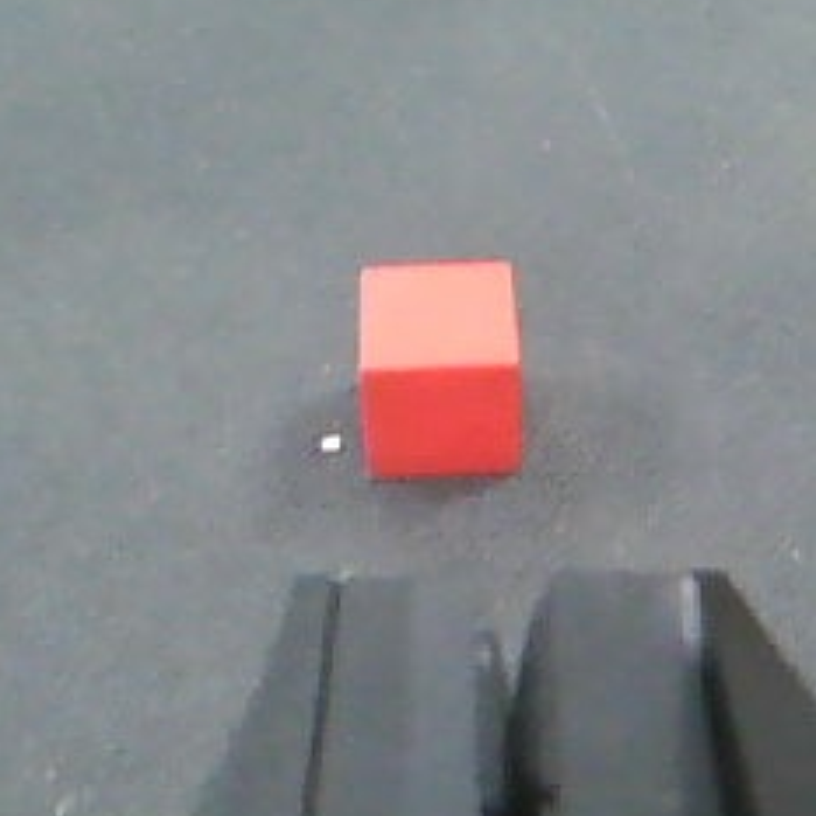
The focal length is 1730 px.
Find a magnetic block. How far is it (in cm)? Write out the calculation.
Pixel: (443, 351)
Opposite edges: (443, 264), (443, 474)
Apparent size = 474 − 264 = 210 px
Actual size ≈ 4.7 cm
Distance = focal length × actual size / apparent size = 1730 × 4.7 / 210 = 38.7 cm
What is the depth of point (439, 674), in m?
0.102
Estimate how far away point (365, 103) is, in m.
0.509
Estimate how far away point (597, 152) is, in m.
0.487
